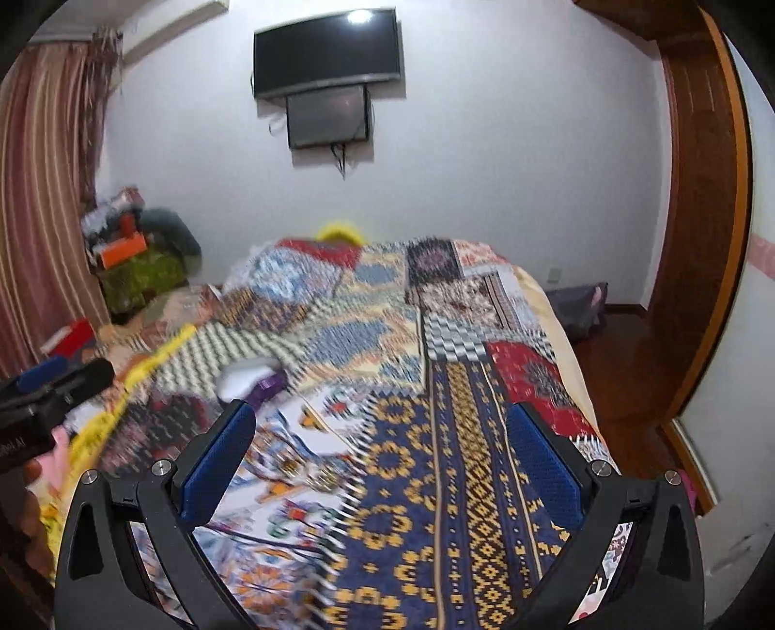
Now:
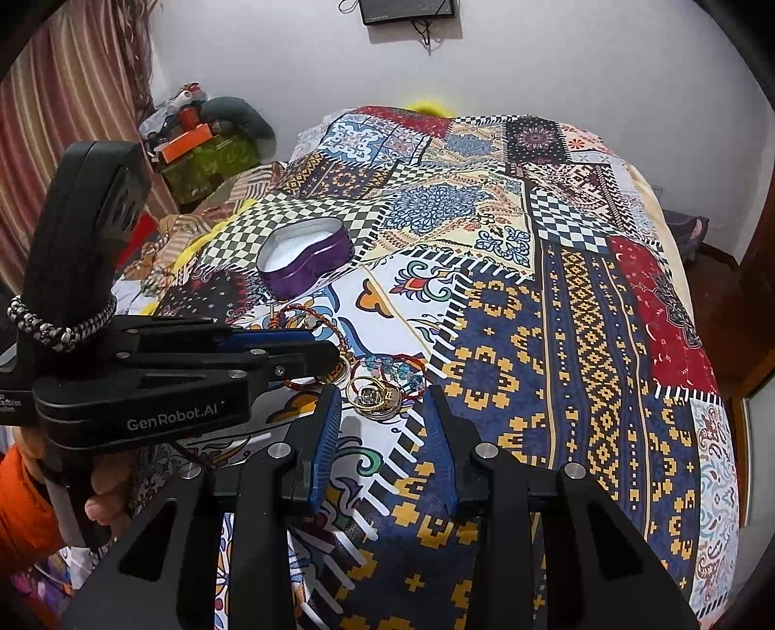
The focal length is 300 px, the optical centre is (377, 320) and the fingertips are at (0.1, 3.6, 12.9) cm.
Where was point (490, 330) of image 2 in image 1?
[393, 432]
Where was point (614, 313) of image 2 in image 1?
[486, 403]
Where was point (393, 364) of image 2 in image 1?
[332, 460]
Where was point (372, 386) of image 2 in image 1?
[321, 474]
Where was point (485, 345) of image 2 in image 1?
[390, 441]
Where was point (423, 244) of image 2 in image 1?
[340, 376]
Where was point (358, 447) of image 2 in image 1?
[320, 507]
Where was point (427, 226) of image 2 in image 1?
[343, 359]
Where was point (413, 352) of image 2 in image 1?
[343, 451]
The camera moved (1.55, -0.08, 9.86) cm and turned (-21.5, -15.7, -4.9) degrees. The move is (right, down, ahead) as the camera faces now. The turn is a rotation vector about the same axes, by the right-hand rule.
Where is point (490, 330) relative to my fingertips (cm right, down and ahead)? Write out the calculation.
Match in image 1: (393, 432)
Lens distortion: too large to triangulate
Depth ≈ 17.4 cm
Right of the camera ≈ 6.9 cm
Down from the camera ≈ 0.6 cm
From the fingertips = (right, down, depth) - fingertips = (6.9, 0.6, 17.4) - (0.1, 3.6, 12.9) = (6.8, -3.0, 4.5) cm
If I closed now, would that point be between the fingertips? no
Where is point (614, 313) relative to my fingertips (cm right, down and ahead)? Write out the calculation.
Match in image 1: (486, 403)
Lens distortion: too large to triangulate
Depth ≈ 17.5 cm
Right of the camera ≈ 18.0 cm
Down from the camera ≈ -0.5 cm
From the fingertips = (right, down, depth) - fingertips = (18.0, -0.5, 17.5) - (0.1, 3.6, 12.9) = (17.9, -4.1, 4.6) cm
If I closed now, would that point be between the fingertips? no
